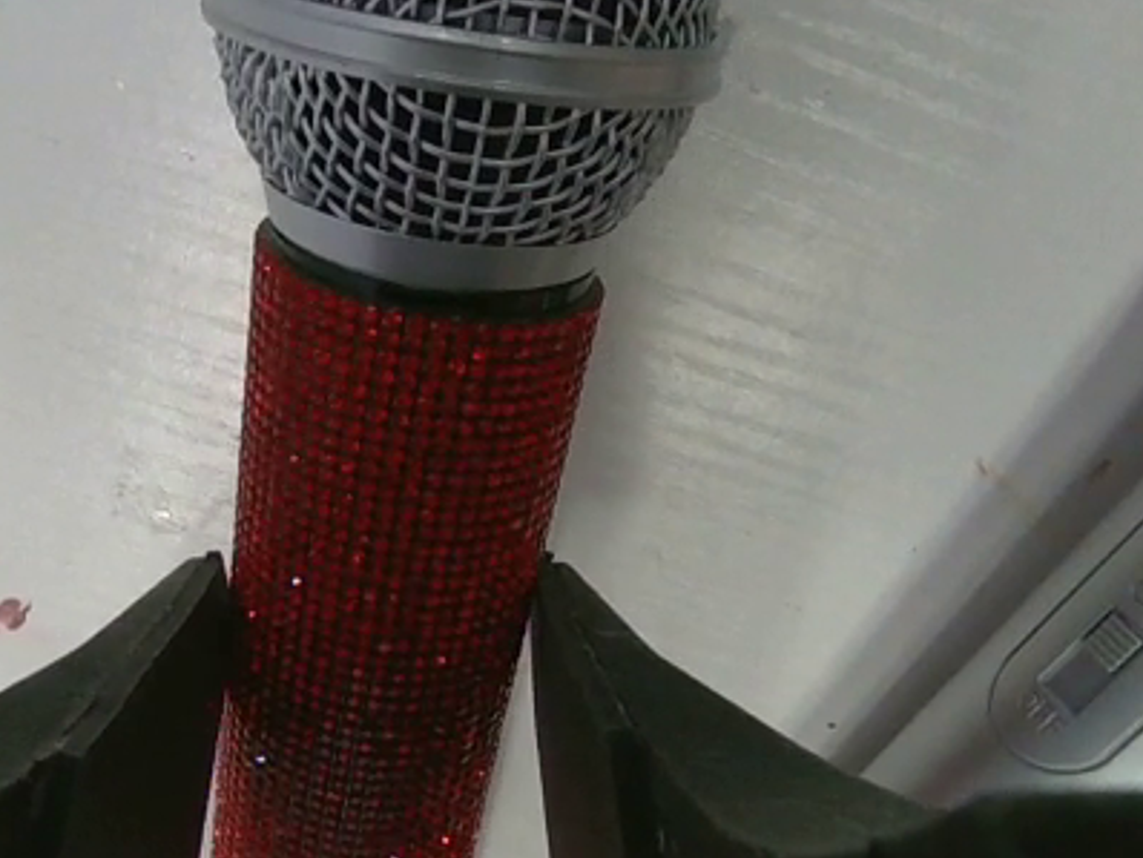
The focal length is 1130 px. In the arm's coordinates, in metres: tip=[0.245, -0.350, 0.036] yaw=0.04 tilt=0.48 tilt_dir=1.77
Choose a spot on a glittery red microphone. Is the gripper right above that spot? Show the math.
Glittery red microphone: pixel (397, 486)
Spot straight below the gripper: (381, 582)
Error right in the image ≈ 0.005 m
Error up in the image ≈ 0.025 m
Image right, in the arm's axes = (cos(yaw), sin(yaw)) = (cos(0.04), sin(0.04)) = (0.999, 0.040)
Image up, in the arm's axes = (-sin(yaw), cos(yaw)) = (-0.040, 0.999)
Move = error right * image right + error up * image up = 0.005 * (0.999, 0.040) + 0.025 * (-0.040, 0.999) = (0.004, 0.025) m
Goal = tip + move = (0.245, -0.350) + (0.004, 0.025) = (0.249, -0.325) m
Distance to move = sqrt(0.004^2 + 0.025^2) = 0.025 m
Lined up (within 0.02 m)? 0.025 >= 0.02, so no
